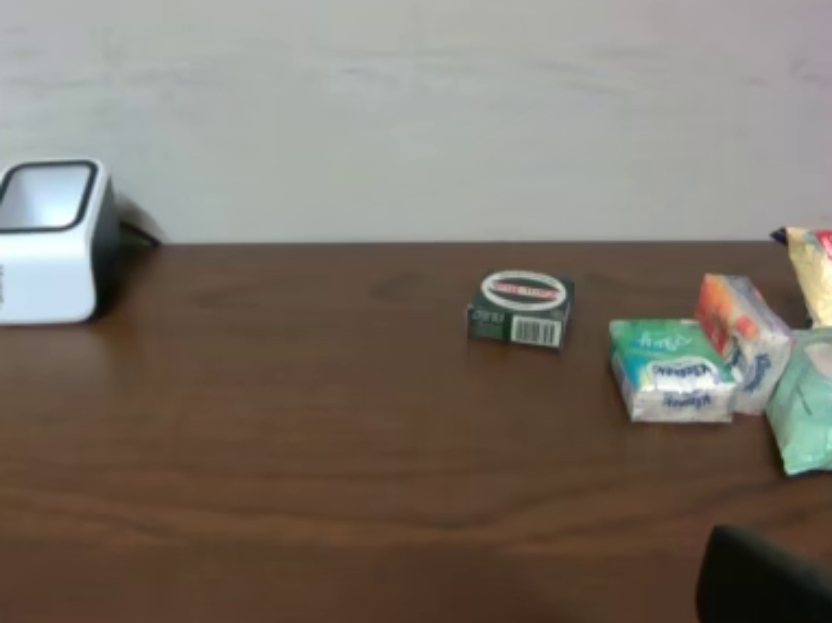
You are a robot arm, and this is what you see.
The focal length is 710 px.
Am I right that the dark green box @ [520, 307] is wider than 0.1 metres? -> Nope
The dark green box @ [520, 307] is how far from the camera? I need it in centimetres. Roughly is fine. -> 46
